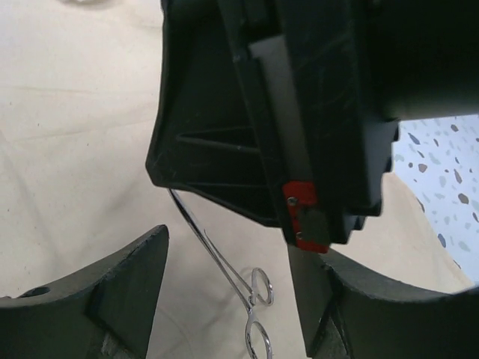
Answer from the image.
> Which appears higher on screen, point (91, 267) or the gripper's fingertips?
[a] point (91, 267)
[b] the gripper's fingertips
b
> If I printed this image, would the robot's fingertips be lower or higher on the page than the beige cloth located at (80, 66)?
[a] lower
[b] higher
a
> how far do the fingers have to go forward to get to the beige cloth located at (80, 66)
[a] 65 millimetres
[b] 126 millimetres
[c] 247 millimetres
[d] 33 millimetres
b
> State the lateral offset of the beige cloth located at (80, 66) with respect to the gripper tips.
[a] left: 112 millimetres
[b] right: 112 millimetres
a
